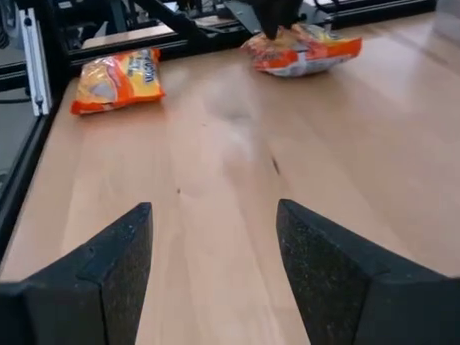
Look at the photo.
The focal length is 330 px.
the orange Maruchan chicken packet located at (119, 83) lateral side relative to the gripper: Left.
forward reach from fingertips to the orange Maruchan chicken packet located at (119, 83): 31.2 centimeters.
